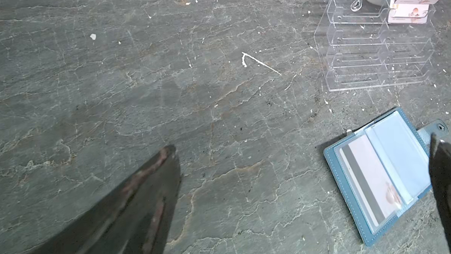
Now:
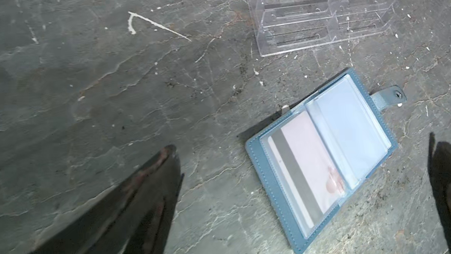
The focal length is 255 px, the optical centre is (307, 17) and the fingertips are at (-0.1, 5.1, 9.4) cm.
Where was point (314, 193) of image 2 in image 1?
[377, 200]
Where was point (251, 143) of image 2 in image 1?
[328, 151]
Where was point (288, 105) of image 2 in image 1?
[351, 129]
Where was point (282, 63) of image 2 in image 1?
[345, 97]
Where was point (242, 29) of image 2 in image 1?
[314, 70]
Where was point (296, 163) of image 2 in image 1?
[362, 174]
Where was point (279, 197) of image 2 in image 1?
[351, 198]
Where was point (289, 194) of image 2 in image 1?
[358, 197]
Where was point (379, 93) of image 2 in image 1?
[424, 128]
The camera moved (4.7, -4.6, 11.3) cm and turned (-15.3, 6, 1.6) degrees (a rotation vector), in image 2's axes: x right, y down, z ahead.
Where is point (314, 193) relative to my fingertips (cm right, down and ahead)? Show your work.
Same point in image 1: (377, 200)
Lens distortion: small
Without the rotation = (377, 200) rotated by (15.3, -6, -1.6) degrees = (345, 108)
Shift in y = 108 - 193 = -85 px
Pixels from centre = 108 - 17 = 91 px
Depth = (focal length × move down - pixels from centre × move ahead) / shift = (255 × (-4.6) - 91 × 11.3) / (-85) = (-1173 - 1028.3) / (-85) = -2201.3 / (-85) = 25.9 cm
Right of the camera ≈ 0.7 cm
Down from the camera ≈ 16.7 cm
From the fingertips = (right, down, depth) - fingertips = (0.7, 16.7, 25.9) - (-0.1, 5.1, 9.4) = (0.8, 11.6, 16.5) cm
Between the fingers? no
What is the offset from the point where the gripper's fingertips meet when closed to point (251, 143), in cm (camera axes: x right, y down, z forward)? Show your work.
Same point in image 1: (328, 151)
Lens distortion: small
Without the rotation = (328, 151) rotated by (15.3, -6, -1.6) degrees = (303, 73)
Shift in y = 73 - 143 = -70 px
Pixels from centre = 73 - 17 = 56 px
Depth = (focal length × move down - pixels from centre × move ahead) / shift = (255 × (-4.6) - 56 × 11.3) / (-70) = (-1173 - 632.8) / (-70) = -1805.8 / (-70) = 25.8 cm
Right of the camera ≈ -5.7 cm
Down from the camera ≈ 11.9 cm
From the fingertips = (right, down, depth) - fingertips = (-5.7, 11.9, 25.8) - (-0.1, 5.1, 9.4) = (-5.6, 6.8, 16.4) cm
Between the fingers? no
